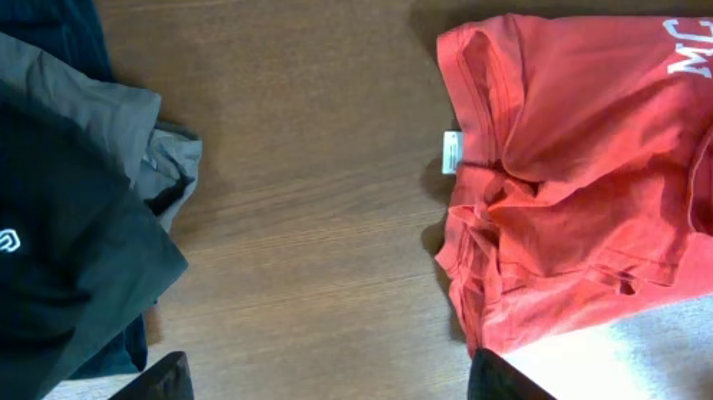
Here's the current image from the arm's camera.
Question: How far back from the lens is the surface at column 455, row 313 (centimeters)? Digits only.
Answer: 40.0

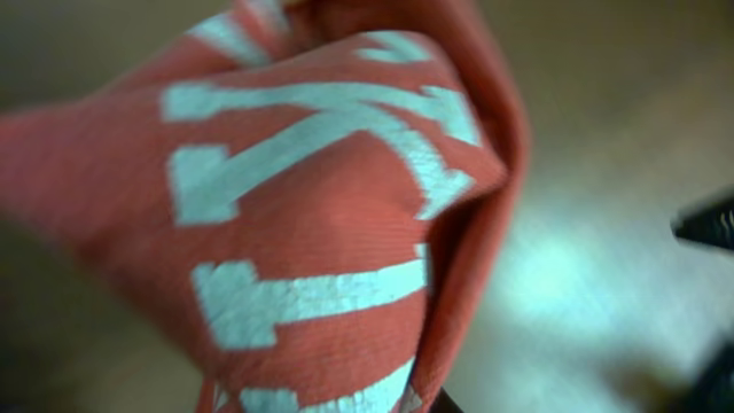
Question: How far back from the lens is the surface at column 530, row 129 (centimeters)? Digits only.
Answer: 42.3

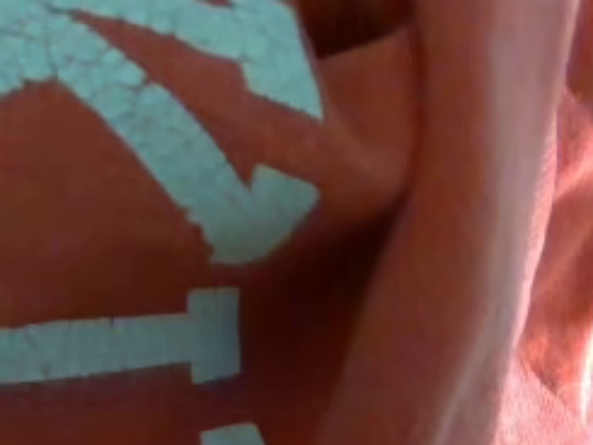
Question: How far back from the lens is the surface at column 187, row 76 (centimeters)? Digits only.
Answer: 6.5

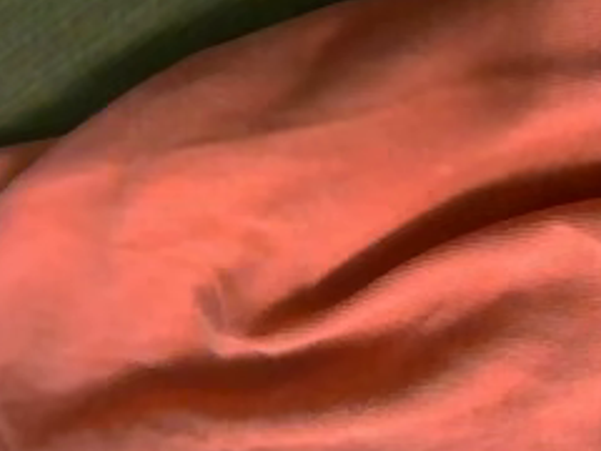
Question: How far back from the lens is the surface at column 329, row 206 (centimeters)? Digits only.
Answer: 18.0

